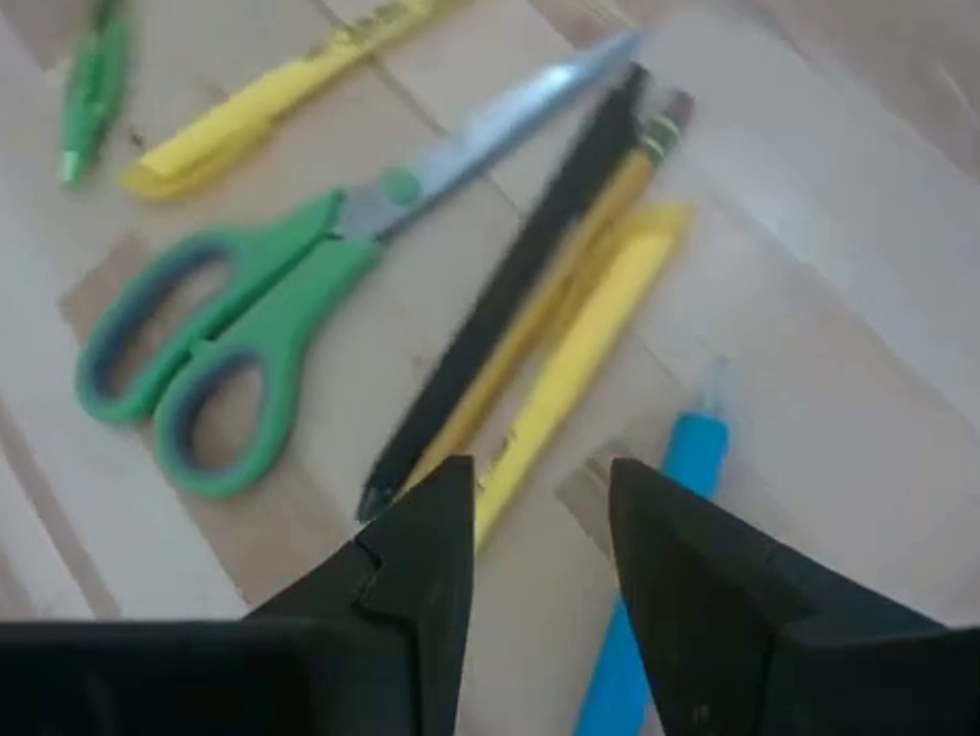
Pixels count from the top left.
Calculate the gripper-frame translation, excluding approach, that aligns the gripper with the black pencil. Use inches.
Answer:
0.1 inches left, 0.5 inches up.
Work out how much the end effector should move sideways and vertically to point at the blue pen at <617, 684>.
(A) 0.9 inches right, 2.9 inches up
(B) 0.9 inches left, 2.9 inches down
(C) 0.9 inches left, 2.9 inches up
(D) 0.9 inches right, 2.9 inches down
Answer:
(D) 0.9 inches right, 2.9 inches down
In order to align with the yellow pen at <571, 362>, should the arm translate left or right?
(A) left
(B) right
Answer:
(B) right
After a 6.8 inches push forward along its pointing axis, is the end effector still shy of the yellow pen at <571, 362>?
(A) No
(B) Yes
Answer:
(A) No
